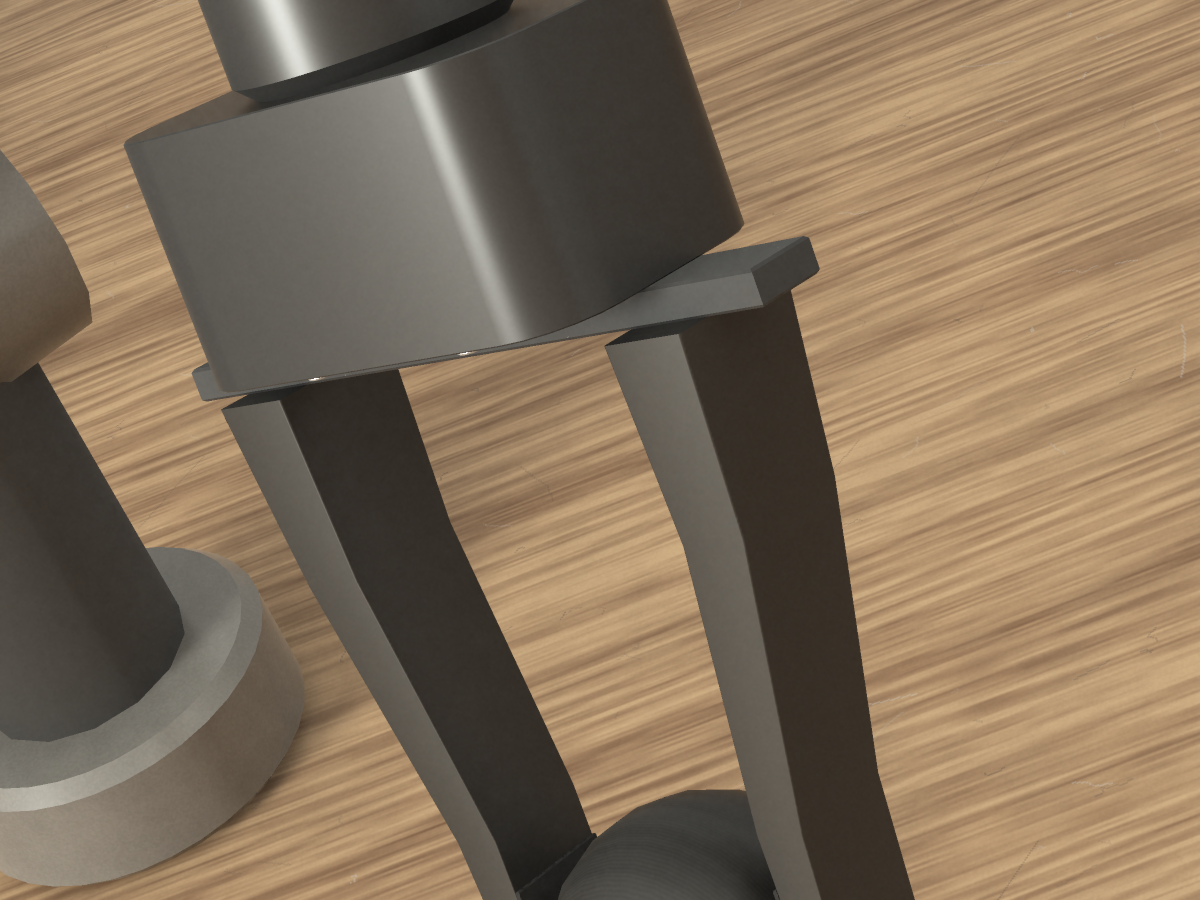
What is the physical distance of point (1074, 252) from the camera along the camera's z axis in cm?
85.0

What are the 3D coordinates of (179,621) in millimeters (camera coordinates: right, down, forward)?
(-105, 43, 797)

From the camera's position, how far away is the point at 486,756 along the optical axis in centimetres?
54.1

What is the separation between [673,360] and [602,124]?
36 mm

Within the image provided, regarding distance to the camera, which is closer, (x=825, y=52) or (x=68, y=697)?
(x=68, y=697)

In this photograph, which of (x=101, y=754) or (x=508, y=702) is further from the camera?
(x=101, y=754)

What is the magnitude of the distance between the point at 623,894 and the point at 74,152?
641 millimetres

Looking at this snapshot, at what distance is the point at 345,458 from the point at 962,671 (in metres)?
0.248

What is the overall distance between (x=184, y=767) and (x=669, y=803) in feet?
0.887

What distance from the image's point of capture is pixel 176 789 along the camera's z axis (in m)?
0.773

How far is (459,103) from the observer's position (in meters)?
0.456

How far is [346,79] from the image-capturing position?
477 mm

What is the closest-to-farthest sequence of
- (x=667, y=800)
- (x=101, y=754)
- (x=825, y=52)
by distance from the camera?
(x=667, y=800)
(x=101, y=754)
(x=825, y=52)

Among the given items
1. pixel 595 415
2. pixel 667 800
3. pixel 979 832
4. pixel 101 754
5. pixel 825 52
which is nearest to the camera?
pixel 667 800

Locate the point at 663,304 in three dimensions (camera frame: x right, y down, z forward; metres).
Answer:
(0.009, -0.022, 0.471)

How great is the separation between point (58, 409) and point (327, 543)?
245 millimetres

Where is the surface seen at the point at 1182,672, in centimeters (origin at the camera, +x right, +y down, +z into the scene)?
(13.0, 5.0, 71.3)

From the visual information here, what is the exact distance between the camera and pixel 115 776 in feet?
2.514

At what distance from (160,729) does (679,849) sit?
283 mm

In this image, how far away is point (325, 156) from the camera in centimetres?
47.4

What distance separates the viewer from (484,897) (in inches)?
21.49

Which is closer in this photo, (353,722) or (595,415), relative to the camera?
(353,722)

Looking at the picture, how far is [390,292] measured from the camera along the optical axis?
477mm
